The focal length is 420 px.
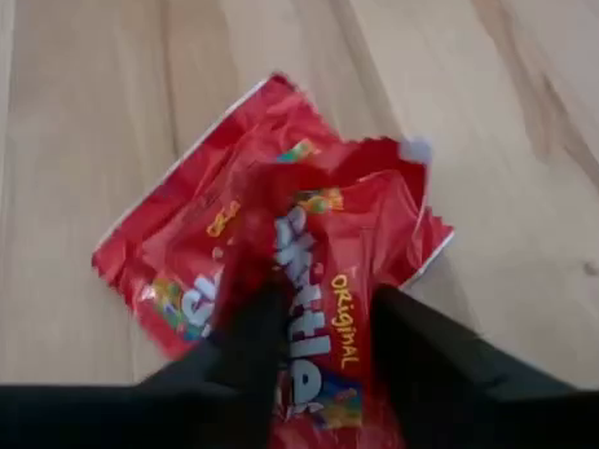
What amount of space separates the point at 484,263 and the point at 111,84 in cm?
13.1

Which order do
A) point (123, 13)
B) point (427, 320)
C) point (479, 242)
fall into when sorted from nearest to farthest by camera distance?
point (427, 320) → point (479, 242) → point (123, 13)

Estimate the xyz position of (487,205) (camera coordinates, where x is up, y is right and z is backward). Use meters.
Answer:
(0.005, 0.049, -0.111)

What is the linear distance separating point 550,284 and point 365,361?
0.05m

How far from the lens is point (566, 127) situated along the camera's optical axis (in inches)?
4.49

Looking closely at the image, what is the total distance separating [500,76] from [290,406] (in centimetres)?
10.6

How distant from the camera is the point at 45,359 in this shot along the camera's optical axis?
0.12 meters

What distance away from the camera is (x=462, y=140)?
117 millimetres

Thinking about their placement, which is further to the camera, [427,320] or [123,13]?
[123,13]

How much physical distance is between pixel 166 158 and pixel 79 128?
0.116ft

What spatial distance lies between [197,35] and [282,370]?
0.12 meters

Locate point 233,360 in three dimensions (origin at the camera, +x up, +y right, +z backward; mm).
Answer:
(-21, -10, -64)

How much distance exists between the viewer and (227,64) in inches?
5.39

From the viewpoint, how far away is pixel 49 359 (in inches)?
4.51

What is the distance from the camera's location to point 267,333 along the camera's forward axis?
75mm

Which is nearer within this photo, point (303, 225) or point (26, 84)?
point (303, 225)

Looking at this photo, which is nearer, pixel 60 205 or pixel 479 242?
pixel 479 242

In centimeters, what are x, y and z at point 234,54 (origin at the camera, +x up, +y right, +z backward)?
(5.6, -2.2, -13.8)

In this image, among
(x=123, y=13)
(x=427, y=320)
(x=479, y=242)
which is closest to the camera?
(x=427, y=320)

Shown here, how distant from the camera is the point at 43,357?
0.377ft

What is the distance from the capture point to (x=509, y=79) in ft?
0.40

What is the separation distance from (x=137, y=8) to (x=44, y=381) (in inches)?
5.08

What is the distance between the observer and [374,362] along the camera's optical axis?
3.69 inches
